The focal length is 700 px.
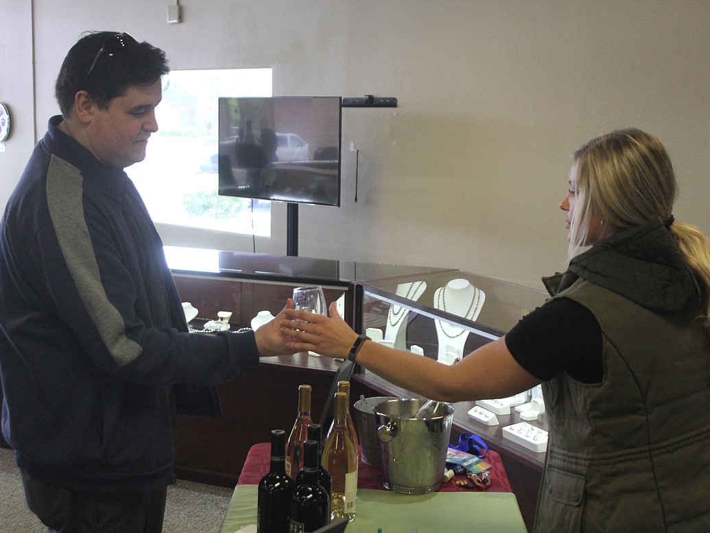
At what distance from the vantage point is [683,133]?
13.8ft

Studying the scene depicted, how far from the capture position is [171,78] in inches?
257

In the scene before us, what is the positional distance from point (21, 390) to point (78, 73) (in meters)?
0.68

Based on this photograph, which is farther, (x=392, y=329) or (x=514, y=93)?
(x=514, y=93)

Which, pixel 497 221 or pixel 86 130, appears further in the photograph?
pixel 497 221

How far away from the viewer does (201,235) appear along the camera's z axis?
21.8 ft

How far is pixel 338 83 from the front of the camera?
219 inches

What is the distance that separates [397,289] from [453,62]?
2.86 m

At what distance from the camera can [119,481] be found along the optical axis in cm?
150

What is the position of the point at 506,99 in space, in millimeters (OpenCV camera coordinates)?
(1054, -1163, 4840)

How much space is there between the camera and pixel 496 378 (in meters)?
1.35

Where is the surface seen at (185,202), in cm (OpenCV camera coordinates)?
(-166, -62, 682)

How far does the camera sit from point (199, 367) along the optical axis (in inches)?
60.0

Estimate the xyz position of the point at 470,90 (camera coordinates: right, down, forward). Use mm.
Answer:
(830, -1261, 4983)

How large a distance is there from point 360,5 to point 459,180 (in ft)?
5.27

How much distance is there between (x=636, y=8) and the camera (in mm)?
4298

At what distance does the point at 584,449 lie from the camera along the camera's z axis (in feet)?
4.29

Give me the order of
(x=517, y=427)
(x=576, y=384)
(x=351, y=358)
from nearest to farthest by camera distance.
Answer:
(x=576, y=384), (x=351, y=358), (x=517, y=427)

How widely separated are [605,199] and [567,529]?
64cm

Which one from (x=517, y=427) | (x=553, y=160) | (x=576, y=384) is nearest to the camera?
(x=576, y=384)

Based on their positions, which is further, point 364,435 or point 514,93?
point 514,93

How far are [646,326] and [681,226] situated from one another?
250 mm

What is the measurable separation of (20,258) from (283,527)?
76 centimetres
